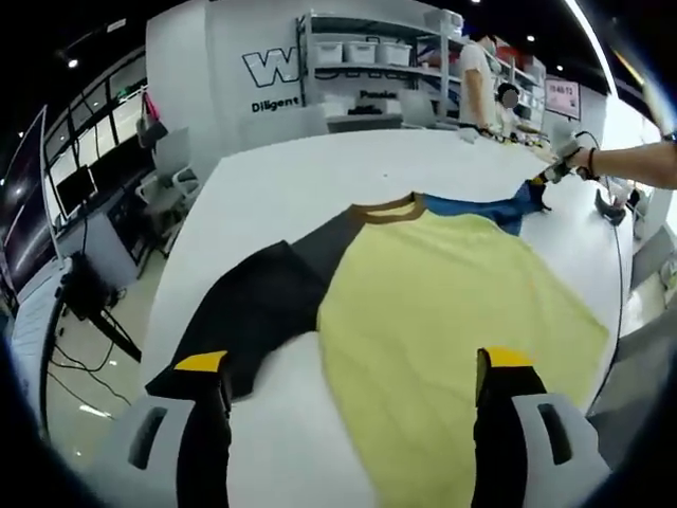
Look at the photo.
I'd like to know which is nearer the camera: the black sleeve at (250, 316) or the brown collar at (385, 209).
The black sleeve.
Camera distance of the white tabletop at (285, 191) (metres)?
0.473 m.
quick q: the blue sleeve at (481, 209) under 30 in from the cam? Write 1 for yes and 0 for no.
1
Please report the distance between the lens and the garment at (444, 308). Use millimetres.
220 mm.
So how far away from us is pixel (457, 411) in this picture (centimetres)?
13.7 cm.
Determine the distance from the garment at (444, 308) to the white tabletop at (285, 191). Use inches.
15.7 in.
